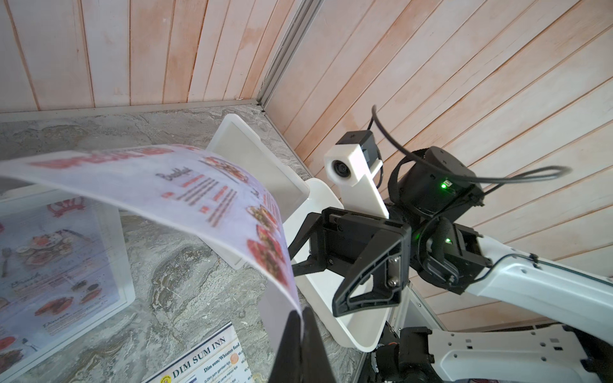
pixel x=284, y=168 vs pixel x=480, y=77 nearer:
pixel x=284, y=168
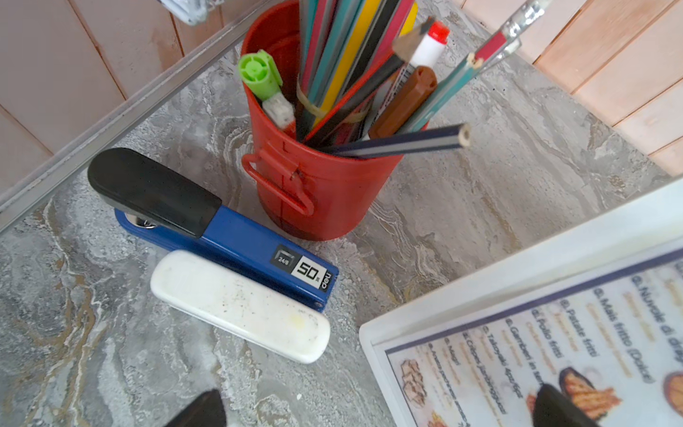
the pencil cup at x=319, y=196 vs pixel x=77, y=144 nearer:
the pencil cup at x=319, y=196
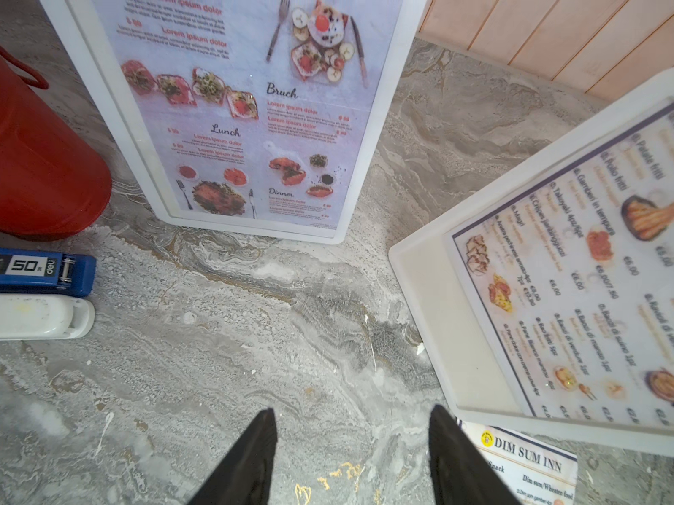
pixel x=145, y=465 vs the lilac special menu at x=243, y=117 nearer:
the lilac special menu at x=243, y=117
